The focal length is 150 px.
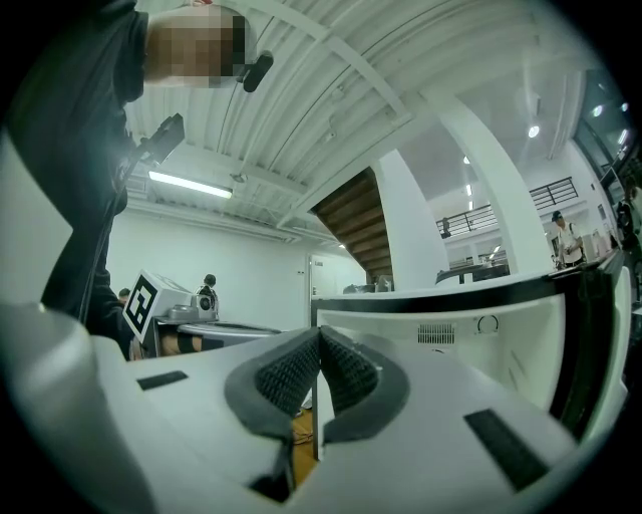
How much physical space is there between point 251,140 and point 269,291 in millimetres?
2853

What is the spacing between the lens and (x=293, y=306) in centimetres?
352.1

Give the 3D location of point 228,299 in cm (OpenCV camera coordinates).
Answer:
(-185.0, 90.7, 270.0)

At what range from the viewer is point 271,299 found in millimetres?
3232

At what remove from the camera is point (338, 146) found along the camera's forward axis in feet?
5.347

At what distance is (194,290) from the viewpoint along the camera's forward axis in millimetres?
2341

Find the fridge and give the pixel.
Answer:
[451,341]

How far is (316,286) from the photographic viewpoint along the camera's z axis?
3.945m

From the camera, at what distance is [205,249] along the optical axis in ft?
8.537

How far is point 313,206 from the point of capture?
250.4cm

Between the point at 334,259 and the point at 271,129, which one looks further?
the point at 334,259

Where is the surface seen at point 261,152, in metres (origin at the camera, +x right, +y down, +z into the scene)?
(-0.757, -1.313, 1.653)

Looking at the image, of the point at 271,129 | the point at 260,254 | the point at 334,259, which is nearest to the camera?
the point at 271,129

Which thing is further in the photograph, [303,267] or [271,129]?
[303,267]

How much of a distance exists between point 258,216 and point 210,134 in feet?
6.286

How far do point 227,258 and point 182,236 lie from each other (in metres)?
1.026

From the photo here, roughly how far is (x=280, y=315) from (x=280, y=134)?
337.4 centimetres

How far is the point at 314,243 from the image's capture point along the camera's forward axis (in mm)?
4165
